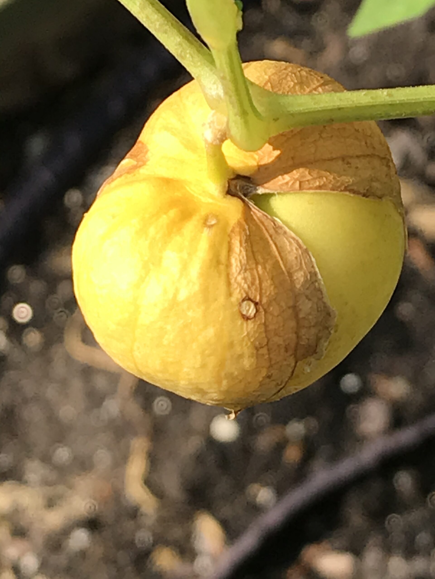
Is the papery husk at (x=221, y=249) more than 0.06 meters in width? Nope.
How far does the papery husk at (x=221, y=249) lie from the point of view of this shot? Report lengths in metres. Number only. 0.144
